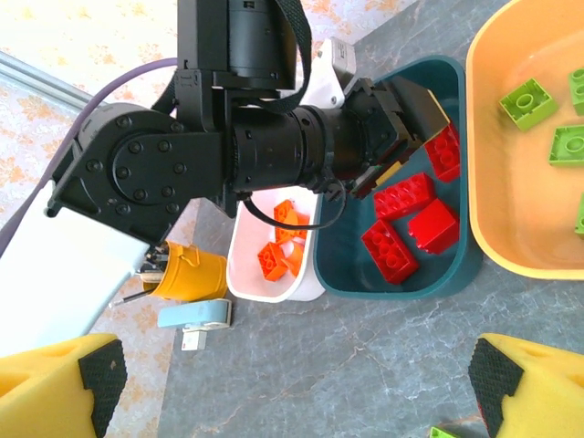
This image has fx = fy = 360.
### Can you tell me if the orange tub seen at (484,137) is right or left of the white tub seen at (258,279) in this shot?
Right

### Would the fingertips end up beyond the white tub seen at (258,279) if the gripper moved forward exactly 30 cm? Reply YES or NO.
NO

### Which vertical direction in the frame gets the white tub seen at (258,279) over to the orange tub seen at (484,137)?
Up

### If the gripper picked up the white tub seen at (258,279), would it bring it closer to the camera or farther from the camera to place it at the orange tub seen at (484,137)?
Closer

